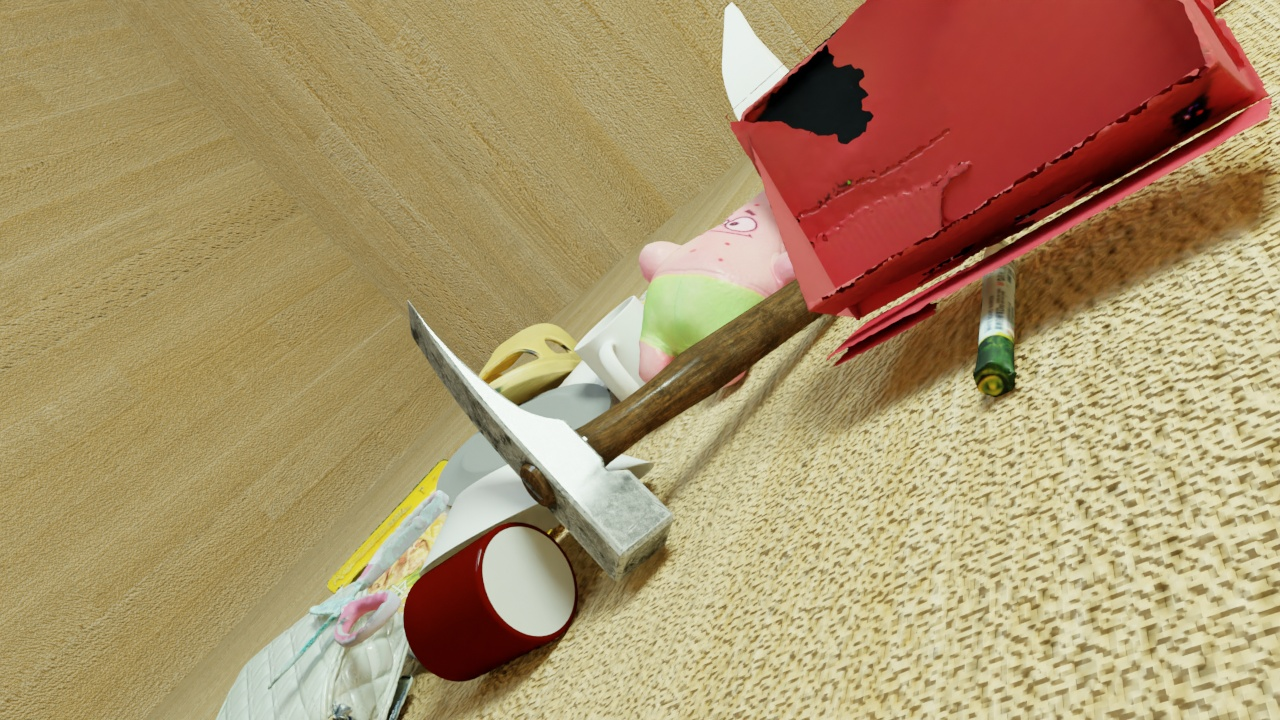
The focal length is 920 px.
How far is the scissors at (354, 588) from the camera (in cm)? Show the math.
Opposite edges: (449, 502), (270, 682)
Actual size across the view ≈ 17.3 cm
Size in pixels = √((449 − 270)² + (682 − 502)²) = 254 px
Depth = focal length × actual size ÷ size in pixels = 920 × 17.3 ÷ 254 = 62.7 cm
